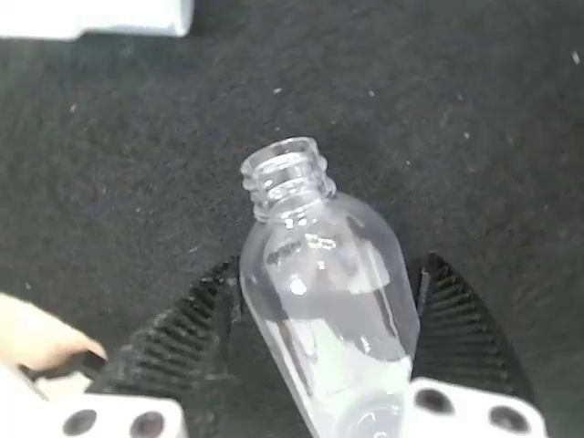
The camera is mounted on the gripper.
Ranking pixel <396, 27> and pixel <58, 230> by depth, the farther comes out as pixel <58, 230>.
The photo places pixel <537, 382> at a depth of 6.0 in.
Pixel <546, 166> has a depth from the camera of 4.6 in.
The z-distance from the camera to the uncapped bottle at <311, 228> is 4.5 in.
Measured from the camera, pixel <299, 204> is 4.4 in away.
